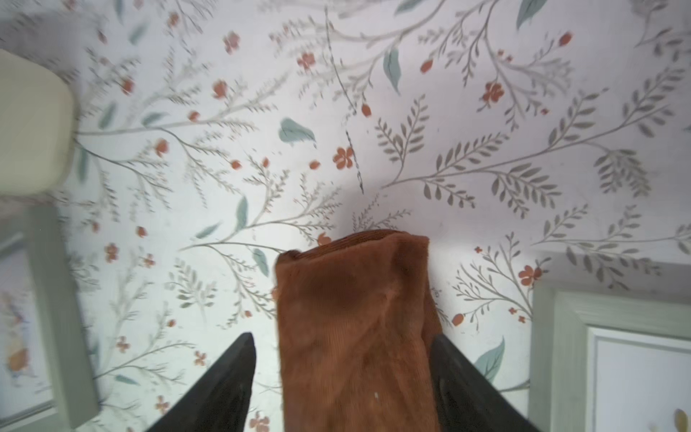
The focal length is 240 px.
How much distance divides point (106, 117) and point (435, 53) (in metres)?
0.31

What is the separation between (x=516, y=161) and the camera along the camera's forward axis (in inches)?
6.25

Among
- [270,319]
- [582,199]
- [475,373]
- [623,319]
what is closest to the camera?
[475,373]

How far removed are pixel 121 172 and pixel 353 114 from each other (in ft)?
0.76

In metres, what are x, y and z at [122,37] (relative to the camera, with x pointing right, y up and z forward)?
(-0.222, 0.164, 0.243)

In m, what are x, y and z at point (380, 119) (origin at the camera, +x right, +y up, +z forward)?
(0.028, 0.064, 0.180)

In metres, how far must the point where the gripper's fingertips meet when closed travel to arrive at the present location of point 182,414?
0.05

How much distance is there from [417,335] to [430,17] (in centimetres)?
21.0

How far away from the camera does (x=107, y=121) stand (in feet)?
0.79

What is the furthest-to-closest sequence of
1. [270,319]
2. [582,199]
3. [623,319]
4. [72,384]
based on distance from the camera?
[72,384]
[270,319]
[582,199]
[623,319]

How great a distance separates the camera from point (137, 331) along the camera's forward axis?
0.22 meters

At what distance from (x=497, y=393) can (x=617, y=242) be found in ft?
0.49

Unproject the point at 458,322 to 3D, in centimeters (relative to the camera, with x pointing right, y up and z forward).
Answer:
(7.8, -6.9, 16.1)

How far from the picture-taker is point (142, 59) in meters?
0.23

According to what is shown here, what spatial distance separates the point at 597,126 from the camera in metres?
0.15

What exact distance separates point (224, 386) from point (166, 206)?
7.90 inches

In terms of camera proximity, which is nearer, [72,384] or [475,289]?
[475,289]

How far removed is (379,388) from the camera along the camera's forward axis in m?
0.16

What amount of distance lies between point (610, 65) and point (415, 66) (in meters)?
0.12

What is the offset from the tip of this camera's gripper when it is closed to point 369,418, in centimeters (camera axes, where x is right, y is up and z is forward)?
(1.8, -8.0, 6.8)

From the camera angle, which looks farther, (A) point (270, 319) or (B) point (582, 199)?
(A) point (270, 319)

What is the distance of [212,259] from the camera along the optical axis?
0.20m

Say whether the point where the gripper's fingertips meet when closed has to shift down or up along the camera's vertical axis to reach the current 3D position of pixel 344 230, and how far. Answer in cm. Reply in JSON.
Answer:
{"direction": "up", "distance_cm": 3.7}

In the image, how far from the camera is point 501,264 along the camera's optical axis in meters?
0.16

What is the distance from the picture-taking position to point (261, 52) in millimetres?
206

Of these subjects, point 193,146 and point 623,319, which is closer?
point 623,319

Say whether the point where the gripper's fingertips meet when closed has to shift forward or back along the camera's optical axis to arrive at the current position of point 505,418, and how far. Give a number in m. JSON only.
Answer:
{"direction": "back", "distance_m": 0.037}
